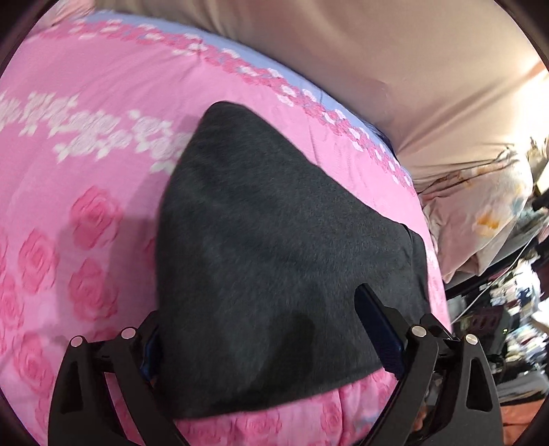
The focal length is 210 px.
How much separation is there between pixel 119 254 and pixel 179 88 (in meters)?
0.190

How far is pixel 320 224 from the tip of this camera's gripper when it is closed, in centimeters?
5.8

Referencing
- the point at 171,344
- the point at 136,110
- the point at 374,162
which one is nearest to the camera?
the point at 171,344

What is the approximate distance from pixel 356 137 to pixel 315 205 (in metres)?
0.370

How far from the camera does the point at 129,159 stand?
0.118 metres

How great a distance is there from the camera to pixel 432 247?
504mm

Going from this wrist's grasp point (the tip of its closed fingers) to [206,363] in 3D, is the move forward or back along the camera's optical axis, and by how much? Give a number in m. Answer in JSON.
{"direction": "back", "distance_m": 0.054}

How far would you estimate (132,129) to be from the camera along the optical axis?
0.127 meters

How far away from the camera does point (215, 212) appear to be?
0.115 m

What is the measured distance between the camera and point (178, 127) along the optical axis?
156 millimetres

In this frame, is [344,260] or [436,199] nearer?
[344,260]

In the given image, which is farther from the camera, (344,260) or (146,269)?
(344,260)

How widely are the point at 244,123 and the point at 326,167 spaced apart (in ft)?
0.505

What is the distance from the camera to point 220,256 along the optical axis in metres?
0.106

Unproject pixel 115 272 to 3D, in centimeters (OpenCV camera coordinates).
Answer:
(-8.7, 2.3, 8.9)

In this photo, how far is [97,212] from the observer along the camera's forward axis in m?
0.093

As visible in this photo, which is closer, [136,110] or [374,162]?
[136,110]

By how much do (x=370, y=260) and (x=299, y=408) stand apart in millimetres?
136

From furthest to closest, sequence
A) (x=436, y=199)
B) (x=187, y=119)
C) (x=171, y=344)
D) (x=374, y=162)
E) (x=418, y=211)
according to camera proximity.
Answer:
(x=436, y=199)
(x=418, y=211)
(x=374, y=162)
(x=187, y=119)
(x=171, y=344)

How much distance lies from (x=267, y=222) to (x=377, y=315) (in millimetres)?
83

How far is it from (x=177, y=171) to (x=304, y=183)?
0.312 feet

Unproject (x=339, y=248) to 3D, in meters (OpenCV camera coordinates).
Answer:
(0.048, 0.014, 0.157)

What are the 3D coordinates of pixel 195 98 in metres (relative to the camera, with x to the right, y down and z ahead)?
(-0.087, -0.141, 0.184)

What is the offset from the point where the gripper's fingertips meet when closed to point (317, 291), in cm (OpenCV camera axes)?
(2.7, 0.5, 0.1)

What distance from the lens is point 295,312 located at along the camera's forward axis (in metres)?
0.118

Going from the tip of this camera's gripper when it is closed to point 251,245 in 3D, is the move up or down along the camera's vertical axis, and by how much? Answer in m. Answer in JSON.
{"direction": "up", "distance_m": 0.026}

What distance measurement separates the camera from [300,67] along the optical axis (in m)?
0.395
